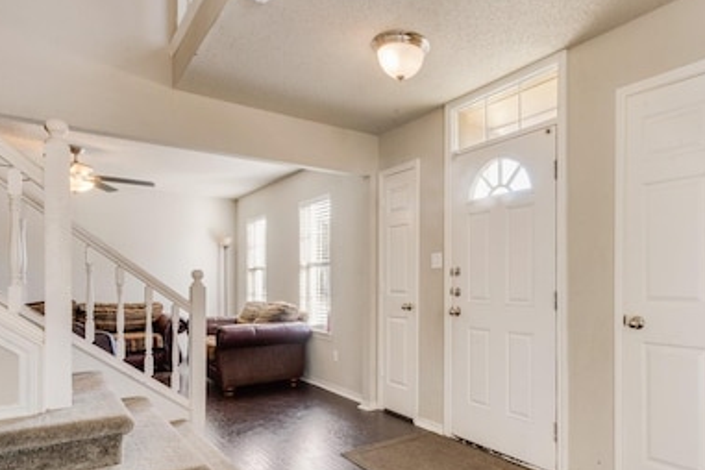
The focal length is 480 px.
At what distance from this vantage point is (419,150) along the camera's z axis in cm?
382

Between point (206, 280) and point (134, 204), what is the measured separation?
5.13 ft

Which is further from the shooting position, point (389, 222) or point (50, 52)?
point (389, 222)

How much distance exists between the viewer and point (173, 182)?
295 inches

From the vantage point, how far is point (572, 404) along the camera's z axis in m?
2.44

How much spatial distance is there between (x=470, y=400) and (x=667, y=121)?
210 centimetres

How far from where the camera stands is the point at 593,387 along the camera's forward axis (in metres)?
2.34

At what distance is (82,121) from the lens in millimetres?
3213

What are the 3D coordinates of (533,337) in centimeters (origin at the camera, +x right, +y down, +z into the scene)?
(111, 63, 272)

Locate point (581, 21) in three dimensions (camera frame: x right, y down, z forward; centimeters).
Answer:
(117, -107, 236)

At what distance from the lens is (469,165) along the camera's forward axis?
10.9 ft

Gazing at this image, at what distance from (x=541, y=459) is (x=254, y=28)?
287 centimetres

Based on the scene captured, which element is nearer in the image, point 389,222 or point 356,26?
point 356,26

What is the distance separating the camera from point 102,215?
306 inches

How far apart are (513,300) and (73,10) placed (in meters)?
3.16

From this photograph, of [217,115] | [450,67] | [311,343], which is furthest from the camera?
[311,343]

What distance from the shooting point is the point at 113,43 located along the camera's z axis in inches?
132

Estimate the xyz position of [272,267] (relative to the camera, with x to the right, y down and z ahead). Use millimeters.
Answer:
(-1074, 507, 7176)

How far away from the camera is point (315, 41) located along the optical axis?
2.80 meters

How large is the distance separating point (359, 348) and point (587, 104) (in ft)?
9.79

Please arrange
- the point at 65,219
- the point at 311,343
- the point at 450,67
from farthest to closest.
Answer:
the point at 311,343 → the point at 450,67 → the point at 65,219

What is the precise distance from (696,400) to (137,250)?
25.3 feet

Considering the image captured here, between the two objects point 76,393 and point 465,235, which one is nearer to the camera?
point 76,393
